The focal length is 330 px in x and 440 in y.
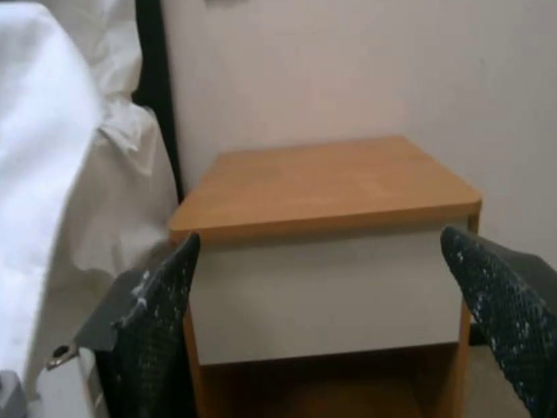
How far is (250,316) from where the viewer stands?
455mm

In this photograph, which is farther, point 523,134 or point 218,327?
point 523,134

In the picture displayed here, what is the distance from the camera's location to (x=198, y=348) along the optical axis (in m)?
0.473

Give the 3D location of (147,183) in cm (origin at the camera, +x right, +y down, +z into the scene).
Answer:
(-19.9, -2.9, 50.9)

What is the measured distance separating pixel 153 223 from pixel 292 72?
1.193 feet

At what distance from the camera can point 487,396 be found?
2.305 ft

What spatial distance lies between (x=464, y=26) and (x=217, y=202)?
57.1cm

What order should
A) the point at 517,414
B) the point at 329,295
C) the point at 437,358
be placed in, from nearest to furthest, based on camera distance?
the point at 329,295, the point at 437,358, the point at 517,414

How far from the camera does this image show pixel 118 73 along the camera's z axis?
1.755 feet

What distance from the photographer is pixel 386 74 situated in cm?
67.7

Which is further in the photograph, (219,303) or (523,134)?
(523,134)

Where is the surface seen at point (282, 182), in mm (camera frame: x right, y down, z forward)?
(8, -30, 507)

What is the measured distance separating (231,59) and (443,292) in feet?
1.685

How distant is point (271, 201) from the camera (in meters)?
0.449

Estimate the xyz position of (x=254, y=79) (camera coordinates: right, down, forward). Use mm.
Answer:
(-50, -203, 688)

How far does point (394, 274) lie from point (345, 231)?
0.276 feet

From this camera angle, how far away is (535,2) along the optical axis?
63.2 cm

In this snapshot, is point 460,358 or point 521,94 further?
point 521,94

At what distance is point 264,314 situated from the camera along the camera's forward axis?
0.453 meters

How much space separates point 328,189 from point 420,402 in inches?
15.79

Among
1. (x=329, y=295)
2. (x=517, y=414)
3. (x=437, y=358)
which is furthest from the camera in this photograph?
(x=517, y=414)

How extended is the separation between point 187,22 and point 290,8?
20.7 cm

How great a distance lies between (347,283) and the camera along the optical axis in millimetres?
435
